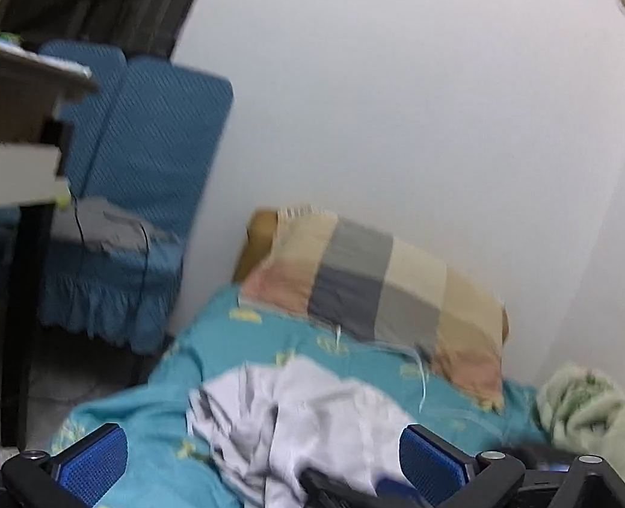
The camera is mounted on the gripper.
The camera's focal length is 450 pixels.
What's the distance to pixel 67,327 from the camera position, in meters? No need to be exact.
0.98 m
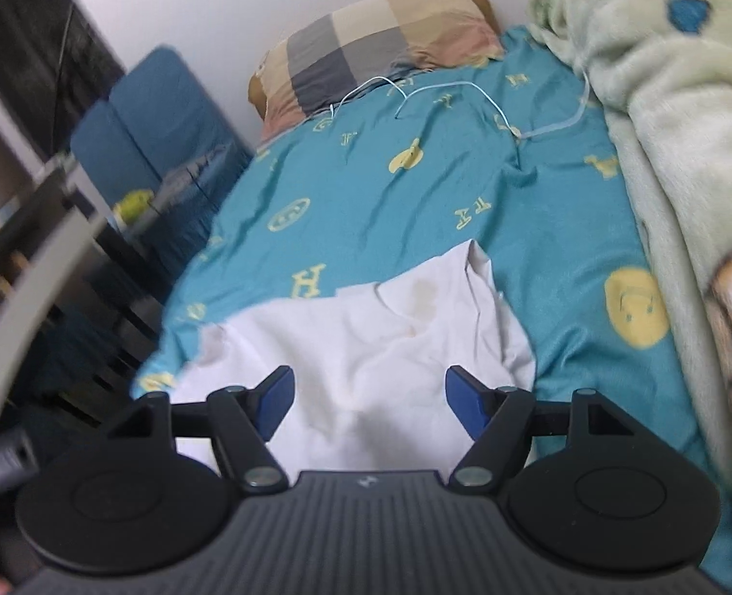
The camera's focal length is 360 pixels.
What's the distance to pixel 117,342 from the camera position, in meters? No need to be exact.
1.14 m
